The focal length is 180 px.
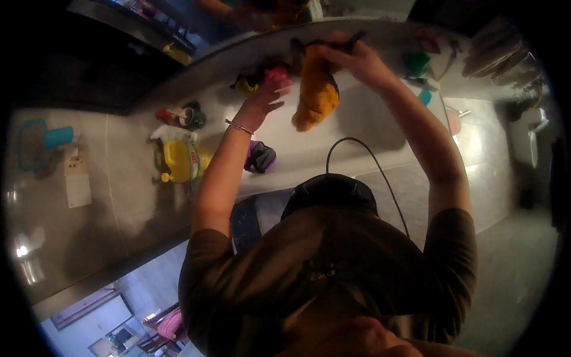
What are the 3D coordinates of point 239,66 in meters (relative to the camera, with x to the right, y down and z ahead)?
(-0.164, -0.428, 0.551)

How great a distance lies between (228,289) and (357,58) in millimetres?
351

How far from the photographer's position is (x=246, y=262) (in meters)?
0.235

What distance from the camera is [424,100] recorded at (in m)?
0.499

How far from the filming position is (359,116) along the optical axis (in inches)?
26.80

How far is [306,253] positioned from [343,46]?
302 millimetres

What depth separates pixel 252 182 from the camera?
27.34 inches

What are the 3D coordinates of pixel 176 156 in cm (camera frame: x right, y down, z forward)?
(-36.5, -9.4, 53.2)

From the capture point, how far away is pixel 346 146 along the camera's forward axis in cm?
67.3

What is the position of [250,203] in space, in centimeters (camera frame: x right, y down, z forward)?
(-28.1, 16.0, 149.8)

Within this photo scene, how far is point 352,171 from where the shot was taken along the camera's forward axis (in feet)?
2.009

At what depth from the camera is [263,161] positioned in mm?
696

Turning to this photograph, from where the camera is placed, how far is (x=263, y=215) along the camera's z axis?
1.485 meters

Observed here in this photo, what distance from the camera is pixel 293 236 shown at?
27.7 cm

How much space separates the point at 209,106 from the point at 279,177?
0.437m
